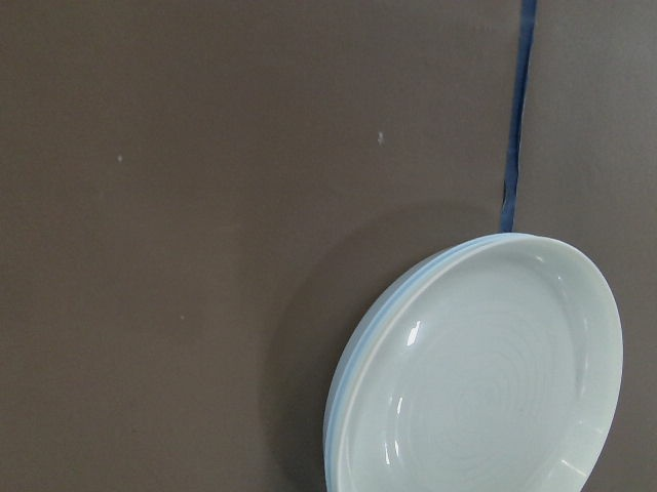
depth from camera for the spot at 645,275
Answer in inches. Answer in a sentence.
I'd estimate 12.4 inches.
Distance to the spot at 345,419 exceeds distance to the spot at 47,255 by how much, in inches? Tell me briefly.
Roughly 1.6 inches.
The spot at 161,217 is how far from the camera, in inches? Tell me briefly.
Estimated at 7.1 inches.
